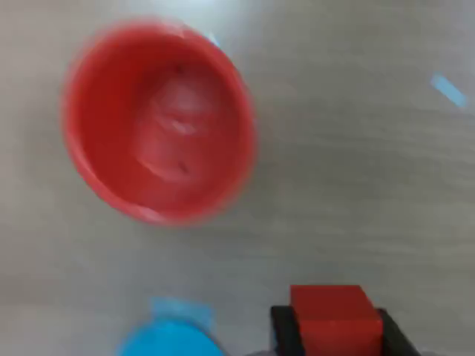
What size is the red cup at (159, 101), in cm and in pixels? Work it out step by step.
Physical span ≈ 9.8 cm
Edge pixels: (159, 22), (159, 223)
Span in pixels = 223 - 22 = 201 px
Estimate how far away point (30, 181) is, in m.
0.31
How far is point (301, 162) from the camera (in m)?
0.30
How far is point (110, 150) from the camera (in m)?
0.26
